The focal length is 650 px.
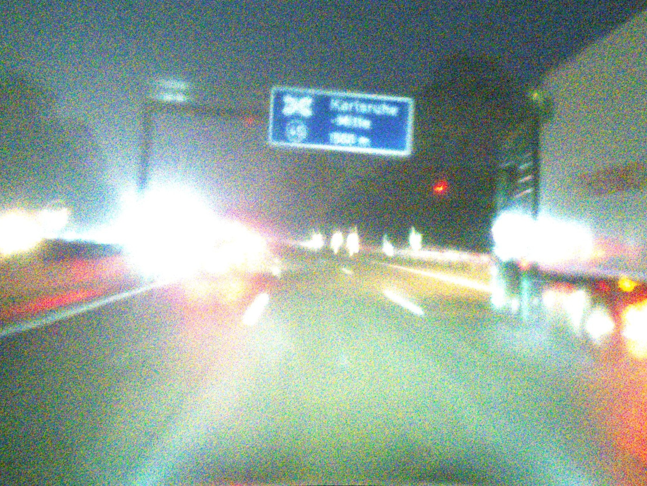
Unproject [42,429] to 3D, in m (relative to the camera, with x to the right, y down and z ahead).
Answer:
(-2.30, 1.46, 5.40)

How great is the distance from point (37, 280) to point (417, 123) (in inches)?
761

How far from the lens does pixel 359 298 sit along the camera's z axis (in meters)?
18.0

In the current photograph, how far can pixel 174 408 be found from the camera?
20.1ft

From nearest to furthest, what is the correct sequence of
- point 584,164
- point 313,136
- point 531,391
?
point 531,391, point 584,164, point 313,136

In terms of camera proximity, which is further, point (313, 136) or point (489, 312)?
point (313, 136)

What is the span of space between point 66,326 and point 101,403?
19.9 ft

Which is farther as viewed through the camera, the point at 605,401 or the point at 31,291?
the point at 31,291

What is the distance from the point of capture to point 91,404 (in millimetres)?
6181

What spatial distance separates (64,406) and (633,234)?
6.42 m

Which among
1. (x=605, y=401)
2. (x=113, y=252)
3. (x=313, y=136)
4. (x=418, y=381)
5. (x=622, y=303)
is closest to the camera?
(x=605, y=401)

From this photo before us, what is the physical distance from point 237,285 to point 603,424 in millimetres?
19188

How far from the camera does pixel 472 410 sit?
6014 millimetres

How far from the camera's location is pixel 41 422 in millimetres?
5633

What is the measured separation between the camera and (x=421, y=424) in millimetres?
5534

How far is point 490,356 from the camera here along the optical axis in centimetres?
879

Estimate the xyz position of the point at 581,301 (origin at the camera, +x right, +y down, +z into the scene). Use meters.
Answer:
(3.56, 0.77, 8.96)

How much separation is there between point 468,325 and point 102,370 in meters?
6.71

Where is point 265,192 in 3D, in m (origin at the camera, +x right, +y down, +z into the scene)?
(-2.66, -2.21, 29.82)

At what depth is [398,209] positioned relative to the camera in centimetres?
3027

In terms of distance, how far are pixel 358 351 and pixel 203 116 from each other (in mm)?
22609

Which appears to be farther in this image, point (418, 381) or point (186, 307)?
point (186, 307)

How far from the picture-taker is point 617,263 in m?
7.95
